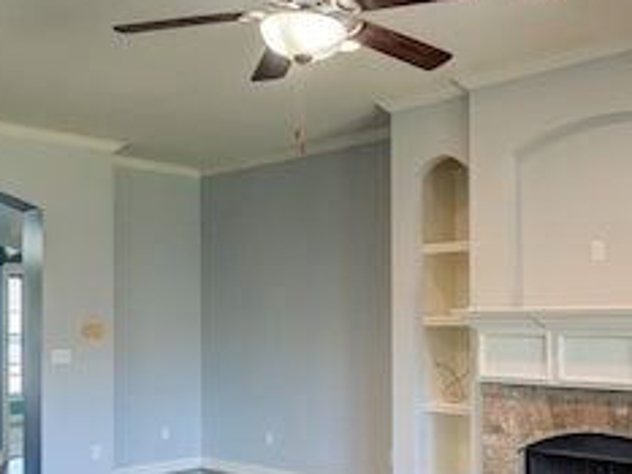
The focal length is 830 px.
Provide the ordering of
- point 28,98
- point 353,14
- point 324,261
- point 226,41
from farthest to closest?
1. point 324,261
2. point 28,98
3. point 226,41
4. point 353,14

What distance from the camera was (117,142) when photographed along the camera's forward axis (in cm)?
748

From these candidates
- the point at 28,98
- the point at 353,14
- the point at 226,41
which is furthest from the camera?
the point at 28,98

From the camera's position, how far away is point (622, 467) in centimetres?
474

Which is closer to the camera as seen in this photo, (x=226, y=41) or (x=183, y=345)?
(x=226, y=41)

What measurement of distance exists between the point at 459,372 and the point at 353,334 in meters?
1.35

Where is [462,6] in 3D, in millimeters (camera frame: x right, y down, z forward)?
(756, -1166, 4304)

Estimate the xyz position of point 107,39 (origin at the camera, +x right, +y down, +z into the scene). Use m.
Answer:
(-1.18, -1.11, 4.85)

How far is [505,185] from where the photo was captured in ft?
17.5

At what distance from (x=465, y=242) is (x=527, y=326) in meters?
1.06

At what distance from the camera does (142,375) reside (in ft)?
27.0

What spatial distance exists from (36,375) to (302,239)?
2.63 metres

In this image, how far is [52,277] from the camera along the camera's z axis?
709 cm

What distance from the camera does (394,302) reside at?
20.0 ft

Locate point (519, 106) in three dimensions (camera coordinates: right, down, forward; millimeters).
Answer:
(1303, -817, 5296)

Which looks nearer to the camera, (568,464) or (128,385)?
(568,464)

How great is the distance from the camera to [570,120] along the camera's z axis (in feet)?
16.5

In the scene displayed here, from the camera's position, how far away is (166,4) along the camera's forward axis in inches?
170

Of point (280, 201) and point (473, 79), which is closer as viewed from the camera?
point (473, 79)

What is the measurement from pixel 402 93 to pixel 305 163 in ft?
6.77

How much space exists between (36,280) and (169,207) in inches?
75.4

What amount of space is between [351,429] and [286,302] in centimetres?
140

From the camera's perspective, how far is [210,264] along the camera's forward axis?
8737mm
